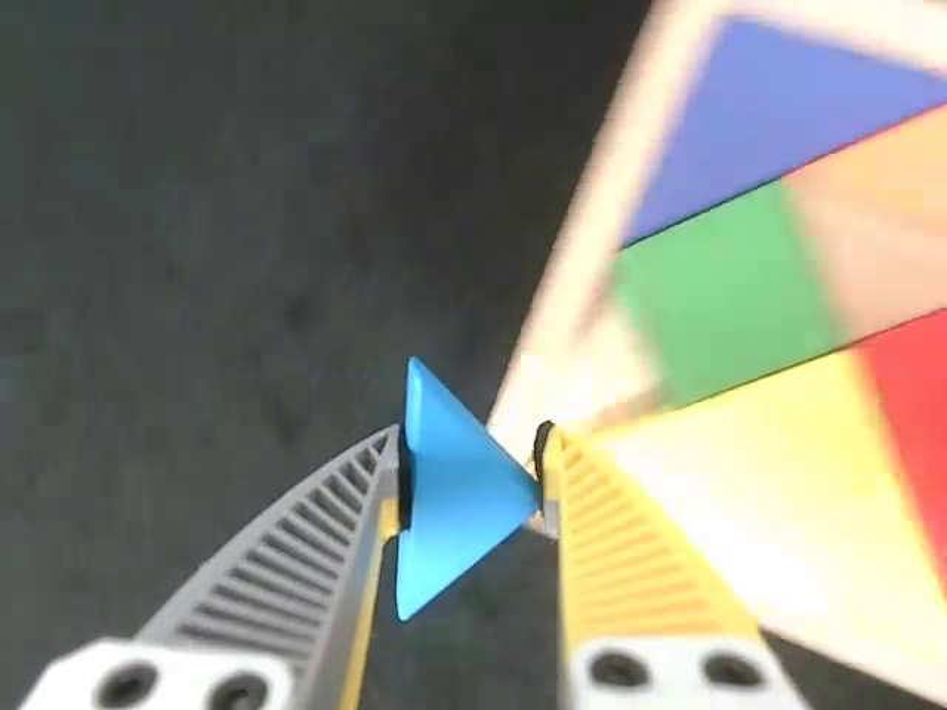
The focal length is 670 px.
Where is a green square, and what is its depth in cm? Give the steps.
Position in the image: (721, 289)
Edges: (691, 219), (754, 379)
Size in the image = √((754 − 691)² + (379 − 219)²) = 172 px
Physical size ≈ 3.6 cm
Depth = focal length × physical size / size in the image = 670 × 3.6 / 172 = 14.0 cm
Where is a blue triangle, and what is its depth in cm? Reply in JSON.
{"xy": [777, 99], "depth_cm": 13.3}
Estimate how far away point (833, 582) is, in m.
0.14
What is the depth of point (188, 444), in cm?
18.1
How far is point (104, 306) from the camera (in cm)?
18.1
